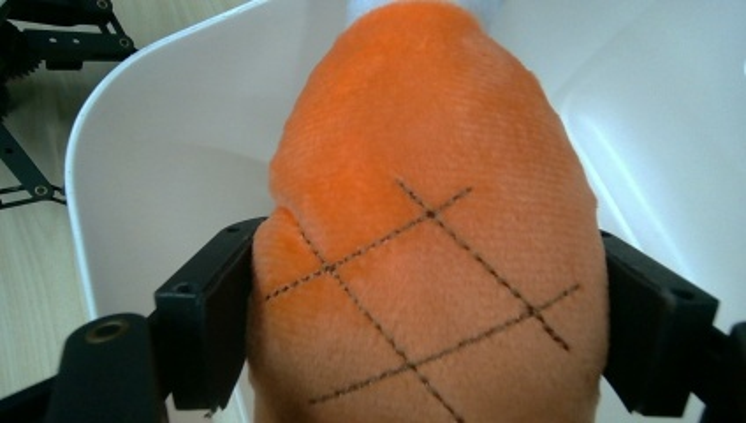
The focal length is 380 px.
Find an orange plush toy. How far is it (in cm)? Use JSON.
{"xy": [431, 245], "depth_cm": 6.6}
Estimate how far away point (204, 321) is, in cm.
6.4
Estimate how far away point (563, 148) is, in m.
0.073
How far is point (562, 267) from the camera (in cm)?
6.6
